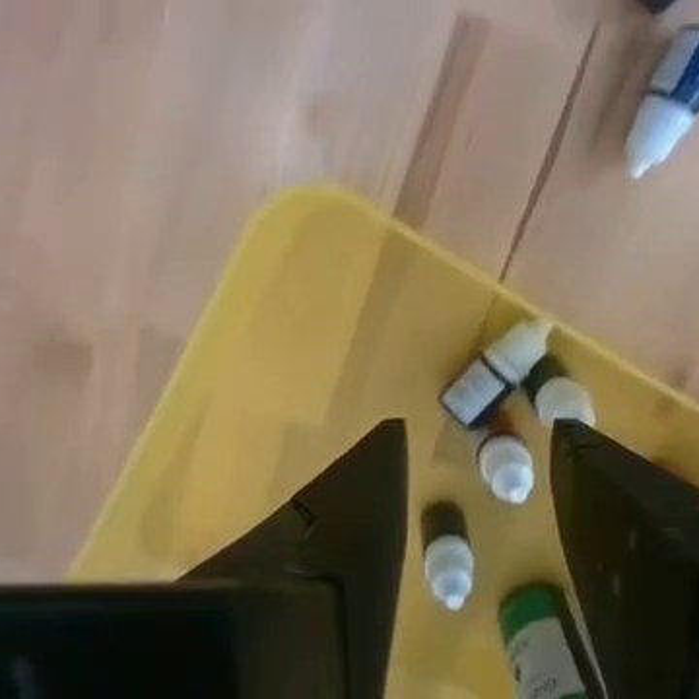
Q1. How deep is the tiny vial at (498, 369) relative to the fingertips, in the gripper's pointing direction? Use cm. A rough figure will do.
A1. 11 cm ahead.

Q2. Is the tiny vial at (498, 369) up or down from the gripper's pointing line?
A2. Go down.

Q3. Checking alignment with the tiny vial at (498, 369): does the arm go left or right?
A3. Right, that's it.

